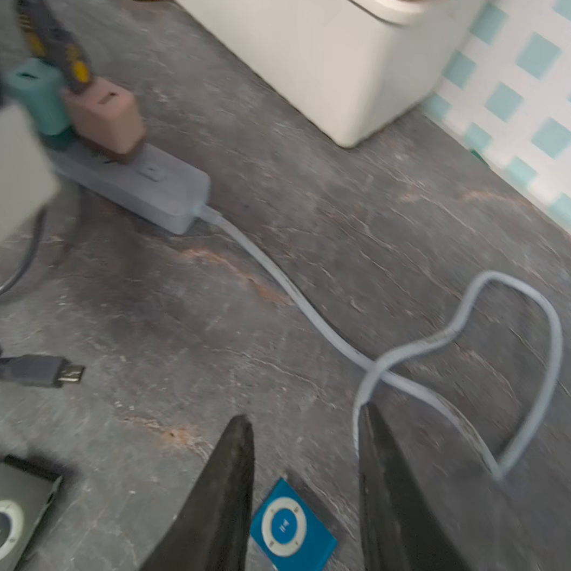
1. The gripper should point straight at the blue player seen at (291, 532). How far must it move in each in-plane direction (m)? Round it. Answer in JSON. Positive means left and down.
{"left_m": 0.00, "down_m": 0.12}
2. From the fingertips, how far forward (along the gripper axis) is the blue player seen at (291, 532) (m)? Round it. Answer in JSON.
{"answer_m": 0.04}
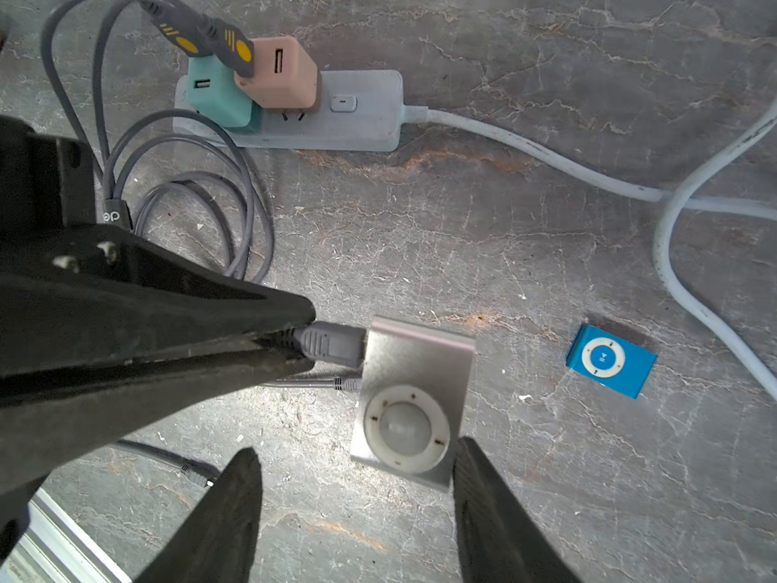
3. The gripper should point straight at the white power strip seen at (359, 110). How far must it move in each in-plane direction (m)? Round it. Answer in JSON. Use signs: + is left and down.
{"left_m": 0.00, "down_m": -0.08}
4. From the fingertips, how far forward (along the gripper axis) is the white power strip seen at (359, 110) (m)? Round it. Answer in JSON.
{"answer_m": 0.19}
